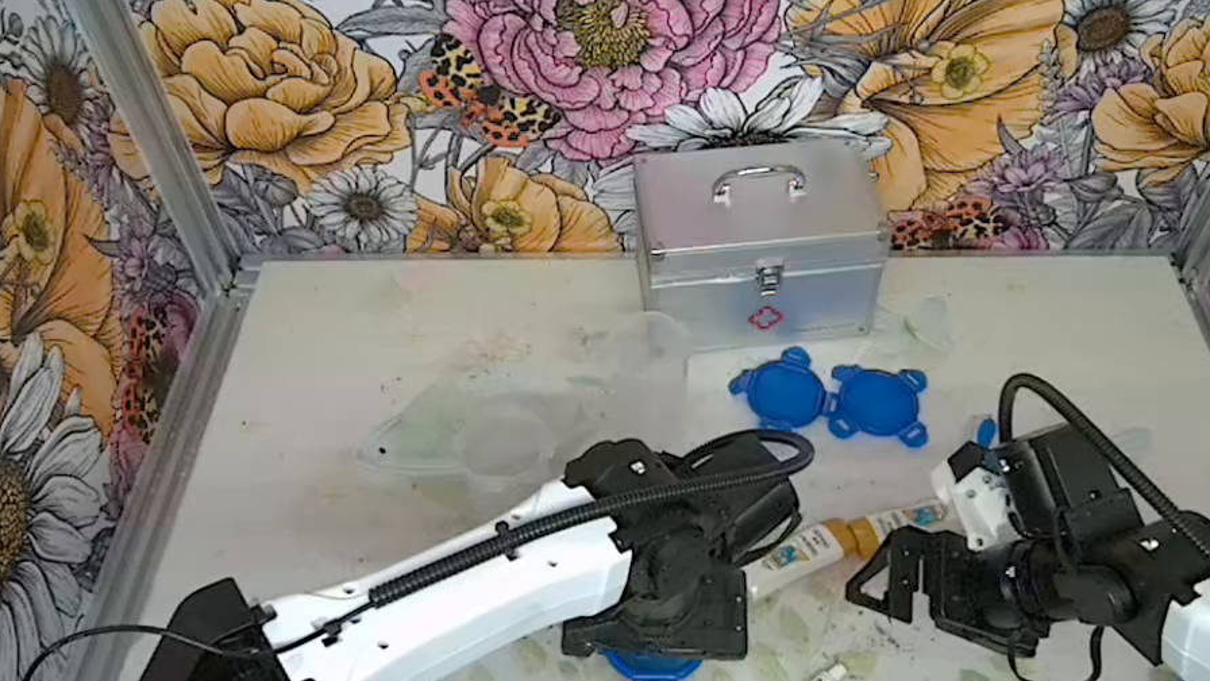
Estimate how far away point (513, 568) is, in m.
0.512
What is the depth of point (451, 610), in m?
0.489
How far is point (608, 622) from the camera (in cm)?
71.5
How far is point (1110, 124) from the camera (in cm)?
113.4
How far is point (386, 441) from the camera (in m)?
1.075
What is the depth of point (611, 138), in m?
1.144
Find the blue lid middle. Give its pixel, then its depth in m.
(873, 400), 1.102 m
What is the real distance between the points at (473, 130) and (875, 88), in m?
0.440
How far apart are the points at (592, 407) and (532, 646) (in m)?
0.269
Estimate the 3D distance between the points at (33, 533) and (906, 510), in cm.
80.1
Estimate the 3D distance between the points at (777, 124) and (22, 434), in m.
0.791
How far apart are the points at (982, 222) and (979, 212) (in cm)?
1.4
